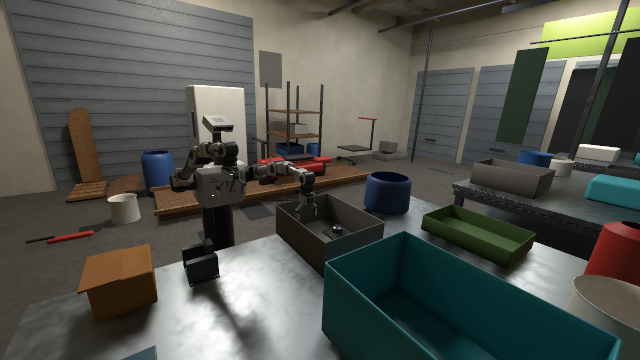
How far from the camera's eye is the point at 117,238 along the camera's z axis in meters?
2.88

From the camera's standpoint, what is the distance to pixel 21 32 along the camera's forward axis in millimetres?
3514

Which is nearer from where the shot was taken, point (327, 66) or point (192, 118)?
point (192, 118)

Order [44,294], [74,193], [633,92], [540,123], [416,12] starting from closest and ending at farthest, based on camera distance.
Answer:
[44,294] → [633,92] → [74,193] → [540,123] → [416,12]

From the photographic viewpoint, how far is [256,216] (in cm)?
355.3

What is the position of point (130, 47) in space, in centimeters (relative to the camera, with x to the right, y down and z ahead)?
(-320.0, -223.8, 422.6)

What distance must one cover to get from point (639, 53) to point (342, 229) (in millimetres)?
3646

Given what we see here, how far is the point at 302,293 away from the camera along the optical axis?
1.01 metres

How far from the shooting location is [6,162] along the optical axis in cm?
378.6

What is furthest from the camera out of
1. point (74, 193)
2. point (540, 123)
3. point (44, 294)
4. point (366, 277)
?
point (540, 123)

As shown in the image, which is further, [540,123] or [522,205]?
[540,123]

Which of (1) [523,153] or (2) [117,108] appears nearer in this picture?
(1) [523,153]

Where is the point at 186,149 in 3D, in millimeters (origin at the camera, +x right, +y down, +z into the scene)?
(-2736, -625, 5129)

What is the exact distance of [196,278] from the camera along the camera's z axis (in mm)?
1039

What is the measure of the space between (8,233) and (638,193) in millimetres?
6221

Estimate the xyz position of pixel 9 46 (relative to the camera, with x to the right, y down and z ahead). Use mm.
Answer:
(-4363, -1876, 3517)

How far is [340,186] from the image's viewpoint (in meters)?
5.00

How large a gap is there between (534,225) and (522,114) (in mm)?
1541

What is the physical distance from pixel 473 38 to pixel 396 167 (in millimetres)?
4026

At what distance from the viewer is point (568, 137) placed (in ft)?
15.61

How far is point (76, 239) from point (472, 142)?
832.2 cm

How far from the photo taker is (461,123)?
23.448 feet

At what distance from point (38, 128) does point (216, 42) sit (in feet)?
10.46
